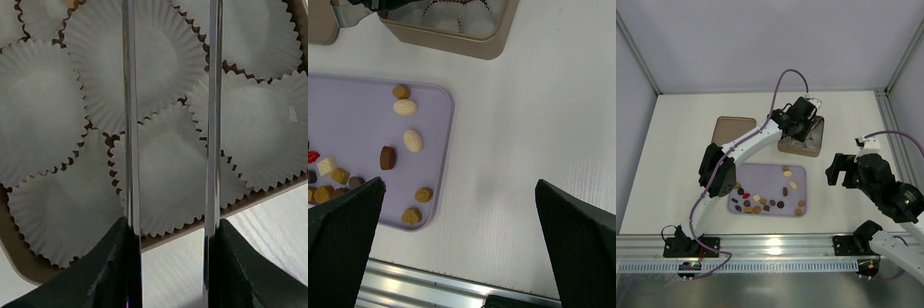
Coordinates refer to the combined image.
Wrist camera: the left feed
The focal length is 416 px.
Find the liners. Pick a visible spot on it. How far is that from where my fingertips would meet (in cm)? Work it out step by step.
Where the fingertips would meet: pixel (173, 231), depth ≈ 14.9 cm
Liners: pixel (18, 110), depth ≈ 23.9 cm
Ahead = object depth - fingertip depth = 23.9 - 14.9 = 9.0 cm
Right of the fingertips ≈ -9.2 cm
Down from the fingertips ≈ -5.9 cm
Total distance = √(ahead² + right² + down²) = √(9.0² + (-9.2)² + (-5.9)²) = 14.2 cm
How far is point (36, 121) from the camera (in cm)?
23.9
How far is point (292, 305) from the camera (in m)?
0.076
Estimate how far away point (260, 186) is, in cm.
21.8
